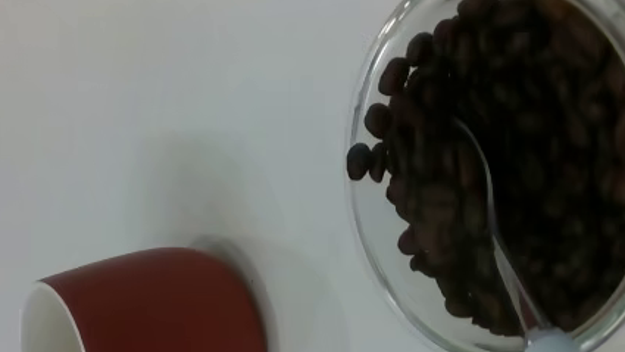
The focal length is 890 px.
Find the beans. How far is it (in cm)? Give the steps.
Position in the image: (531, 145)
Opposite edges: (418, 33), (614, 292)
Span in the image = sqrt((614 - 418)^2 + (292 - 33)^2) = 325 px
Physical span ≈ 7.5 cm
Depth = focal length * physical span / span in the image = 890 * 7.5 / 325 = 20.5 cm
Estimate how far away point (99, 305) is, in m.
0.366
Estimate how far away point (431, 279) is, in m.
0.225
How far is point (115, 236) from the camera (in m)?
0.512
